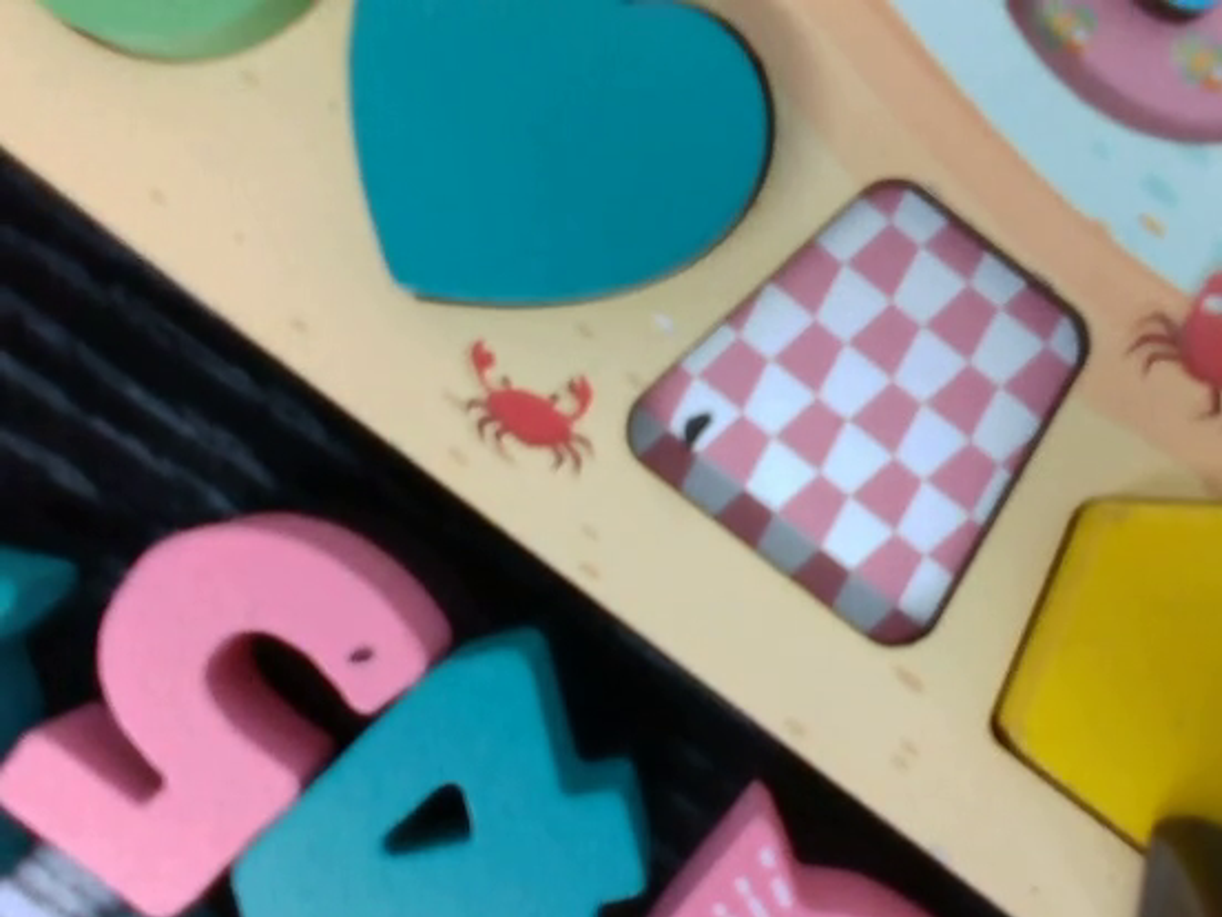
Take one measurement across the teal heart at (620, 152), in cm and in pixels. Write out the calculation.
True size ≈ 3.6 cm
Endpoints: (359, 152), (769, 152)
Size in the image = 769 − 359 = 410 px
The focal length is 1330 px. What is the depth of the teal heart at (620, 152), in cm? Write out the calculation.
Depth = focal length × true size / size in the image = 1330 × 3.6 / 410 = 11.7 cm
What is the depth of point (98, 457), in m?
0.131
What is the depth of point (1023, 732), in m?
0.123
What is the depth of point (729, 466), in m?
0.126
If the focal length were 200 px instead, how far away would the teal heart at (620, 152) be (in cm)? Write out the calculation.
Depth = focal length × true size / size in the image = 200 × 3.6 / 410 = 1.8 cm
